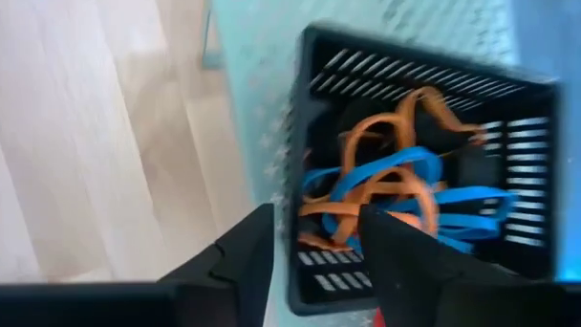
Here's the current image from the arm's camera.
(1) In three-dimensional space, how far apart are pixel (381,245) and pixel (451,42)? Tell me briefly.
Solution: The estimated distance from pixel (451,42) to pixel (381,245) is 0.184 metres.
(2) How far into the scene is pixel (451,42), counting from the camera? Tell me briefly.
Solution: Pixel (451,42) is at a depth of 0.211 metres.
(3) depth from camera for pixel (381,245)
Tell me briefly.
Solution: The distance between the lens and pixel (381,245) is 0.086 metres.
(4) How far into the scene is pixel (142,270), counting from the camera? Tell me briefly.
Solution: From the viewpoint of this photo, pixel (142,270) is 0.271 metres away.
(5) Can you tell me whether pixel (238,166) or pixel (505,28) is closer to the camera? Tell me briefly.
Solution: The nearer to the camera, of pixel (238,166) and pixel (505,28), is pixel (505,28).
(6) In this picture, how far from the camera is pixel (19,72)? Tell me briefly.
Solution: Pixel (19,72) sits 0.243 metres from the camera.
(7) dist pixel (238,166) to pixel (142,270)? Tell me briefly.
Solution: The estimated distance from pixel (142,270) to pixel (238,166) is 0.123 metres.
